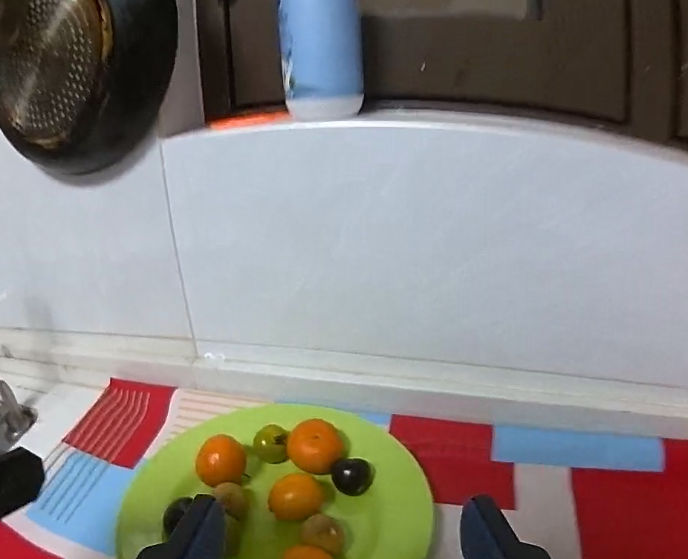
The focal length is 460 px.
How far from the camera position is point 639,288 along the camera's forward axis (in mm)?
292

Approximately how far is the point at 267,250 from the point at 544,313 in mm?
216

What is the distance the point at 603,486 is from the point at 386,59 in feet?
1.230

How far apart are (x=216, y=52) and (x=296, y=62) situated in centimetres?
11.1

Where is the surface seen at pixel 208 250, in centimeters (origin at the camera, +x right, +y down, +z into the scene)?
(-11.0, -2.7, 36.5)

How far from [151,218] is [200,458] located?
0.664 feet

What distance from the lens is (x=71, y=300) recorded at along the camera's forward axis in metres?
0.425

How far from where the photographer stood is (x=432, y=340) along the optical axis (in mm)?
350

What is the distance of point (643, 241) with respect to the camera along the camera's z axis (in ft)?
0.916

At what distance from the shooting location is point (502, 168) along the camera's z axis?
290 millimetres

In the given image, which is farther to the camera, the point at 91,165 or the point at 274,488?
the point at 91,165

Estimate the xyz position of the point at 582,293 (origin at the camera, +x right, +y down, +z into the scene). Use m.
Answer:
(0.174, 0.003, 0.306)

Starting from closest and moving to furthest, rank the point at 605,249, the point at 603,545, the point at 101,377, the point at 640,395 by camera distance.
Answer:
1. the point at 603,545
2. the point at 605,249
3. the point at 640,395
4. the point at 101,377

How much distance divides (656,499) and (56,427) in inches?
21.70

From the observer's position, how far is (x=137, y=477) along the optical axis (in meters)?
0.292

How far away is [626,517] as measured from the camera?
0.254 metres

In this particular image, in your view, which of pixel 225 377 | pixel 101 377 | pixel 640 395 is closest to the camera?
pixel 640 395

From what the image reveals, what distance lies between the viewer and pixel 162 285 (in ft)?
1.276

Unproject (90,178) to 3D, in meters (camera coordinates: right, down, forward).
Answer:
(-0.224, -0.102, 0.362)

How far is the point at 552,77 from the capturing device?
0.314 metres

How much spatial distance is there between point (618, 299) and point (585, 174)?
0.097 m

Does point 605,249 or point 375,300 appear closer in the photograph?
point 605,249

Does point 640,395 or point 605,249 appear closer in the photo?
point 605,249
